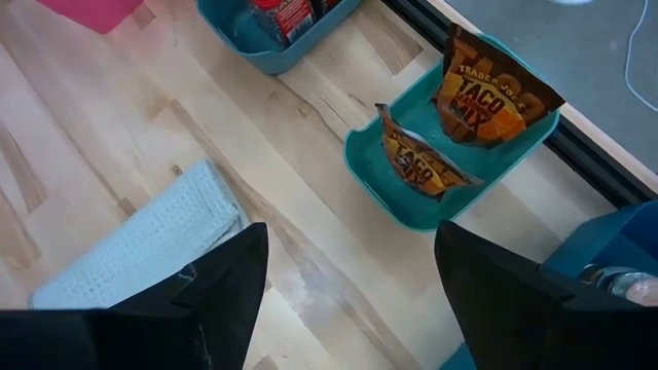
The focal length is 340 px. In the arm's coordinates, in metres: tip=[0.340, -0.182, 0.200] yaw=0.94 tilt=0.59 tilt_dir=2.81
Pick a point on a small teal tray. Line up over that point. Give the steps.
Small teal tray: at (227, 14)
Going straight down, the gripper lands at: (382, 246)
Error right in the image ~ -0.148 m
Error up in the image ~ 0.233 m
Image right, in the arm's axes = (cos(yaw), sin(yaw)) = (cos(0.94), sin(0.94)) = (0.590, 0.808)
Image up, in the arm's axes = (-sin(yaw), cos(yaw)) = (-0.808, 0.590)
Move = error right * image right + error up * image up = -0.148 * (0.590, 0.808) + 0.233 * (-0.808, 0.590) = (-0.276, 0.018) m
Target = tip + move = (0.340, -0.182) + (-0.276, 0.018) = (0.064, -0.164) m
Distance to move = sqrt((-0.276)**2 + 0.018**2) = 0.277 m
Lined up to begin with (within 0.02 m)? 0.277 >= 0.02, so no
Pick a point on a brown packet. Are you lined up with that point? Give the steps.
Brown packet: at (491, 99)
Going straight down, the gripper lands at: (382, 246)
Error right in the image ~ 0.080 m
Error up in the image ~ 0.098 m
Image right, in the arm's axes = (cos(yaw), sin(yaw)) = (cos(0.94), sin(0.94)) = (0.590, 0.808)
Image up, in the arm's axes = (-sin(yaw), cos(yaw)) = (-0.808, 0.590)
Move = error right * image right + error up * image up = 0.080 * (0.590, 0.808) + 0.098 * (-0.808, 0.590) = (-0.032, 0.122) m
Target = tip + move = (0.340, -0.182) + (-0.032, 0.122) = (0.308, -0.060) m
Distance to move = sqrt((-0.032)**2 + 0.122**2) = 0.126 m
Lined up (within 0.02 m)? 0.126 >= 0.02, so no
